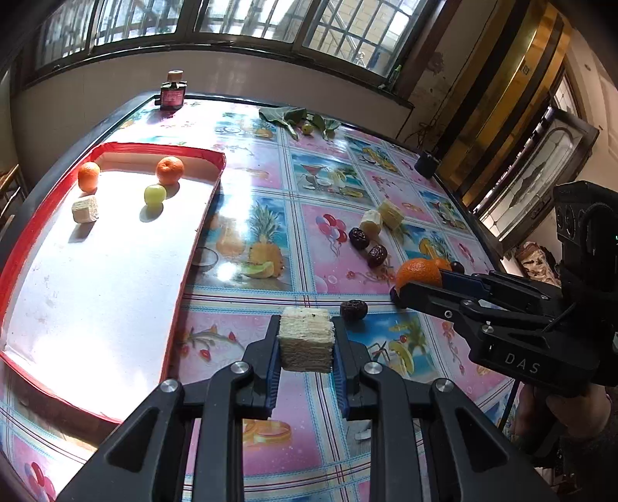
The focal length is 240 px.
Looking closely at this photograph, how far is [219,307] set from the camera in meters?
0.182

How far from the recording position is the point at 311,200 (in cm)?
30.8

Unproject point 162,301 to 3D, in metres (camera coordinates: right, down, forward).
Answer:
(-0.116, 0.032, 0.165)

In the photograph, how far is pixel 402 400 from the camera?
0.061m

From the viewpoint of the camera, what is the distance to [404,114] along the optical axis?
1.207m

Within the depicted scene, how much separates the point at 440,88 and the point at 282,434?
5.713 feet

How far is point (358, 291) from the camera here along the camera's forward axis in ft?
0.788

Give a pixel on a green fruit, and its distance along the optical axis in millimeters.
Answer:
[154, 194], 203 millimeters

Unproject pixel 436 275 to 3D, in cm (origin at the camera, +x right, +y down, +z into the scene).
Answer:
(9.9, 1.1, 16.1)

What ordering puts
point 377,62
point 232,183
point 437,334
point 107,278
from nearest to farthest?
point 107,278
point 437,334
point 232,183
point 377,62

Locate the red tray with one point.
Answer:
[200, 219]

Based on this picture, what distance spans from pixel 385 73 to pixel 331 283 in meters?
1.565

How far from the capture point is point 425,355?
0.711ft

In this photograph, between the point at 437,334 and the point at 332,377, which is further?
the point at 437,334

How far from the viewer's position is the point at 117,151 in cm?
22.7

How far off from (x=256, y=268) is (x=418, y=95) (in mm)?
1541

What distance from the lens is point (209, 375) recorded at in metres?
0.147

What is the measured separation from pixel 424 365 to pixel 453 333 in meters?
0.076

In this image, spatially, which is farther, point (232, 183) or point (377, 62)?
point (377, 62)
